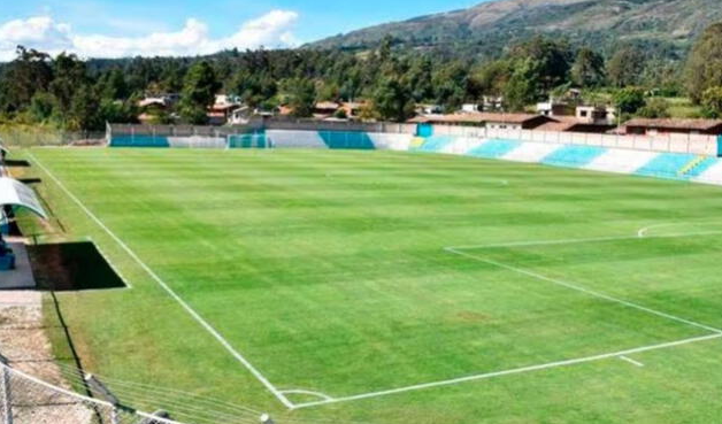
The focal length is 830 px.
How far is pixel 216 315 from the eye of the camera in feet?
62.0

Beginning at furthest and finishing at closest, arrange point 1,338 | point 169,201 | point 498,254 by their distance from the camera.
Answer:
1. point 169,201
2. point 498,254
3. point 1,338

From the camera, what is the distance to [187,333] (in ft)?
57.5

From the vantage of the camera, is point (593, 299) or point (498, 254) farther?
point (498, 254)

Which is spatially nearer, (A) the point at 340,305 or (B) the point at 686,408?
(B) the point at 686,408

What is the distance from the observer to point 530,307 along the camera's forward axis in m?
20.2

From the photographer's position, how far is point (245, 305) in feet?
65.1

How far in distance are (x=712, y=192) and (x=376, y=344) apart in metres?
37.8

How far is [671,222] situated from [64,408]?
28.7 meters

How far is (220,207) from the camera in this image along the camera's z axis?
3545 cm

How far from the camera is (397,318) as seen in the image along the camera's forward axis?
745 inches

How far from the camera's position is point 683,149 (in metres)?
60.1

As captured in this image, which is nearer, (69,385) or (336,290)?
(69,385)

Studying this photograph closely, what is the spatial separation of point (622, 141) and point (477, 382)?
54.4 m

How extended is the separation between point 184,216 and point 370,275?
11960 mm

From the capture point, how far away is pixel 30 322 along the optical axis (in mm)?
17962

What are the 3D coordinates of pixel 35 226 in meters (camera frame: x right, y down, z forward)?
(-11.77, 0.54, 29.83)

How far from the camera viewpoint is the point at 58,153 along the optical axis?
64161 mm

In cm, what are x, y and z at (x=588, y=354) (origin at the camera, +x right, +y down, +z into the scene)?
(462, 290, 1677)

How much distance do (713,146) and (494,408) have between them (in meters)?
50.1

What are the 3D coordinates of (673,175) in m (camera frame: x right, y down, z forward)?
(21.87, -2.58, 57.81)

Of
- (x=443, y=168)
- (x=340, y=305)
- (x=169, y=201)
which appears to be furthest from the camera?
(x=443, y=168)

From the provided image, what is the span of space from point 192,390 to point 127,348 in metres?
2.90
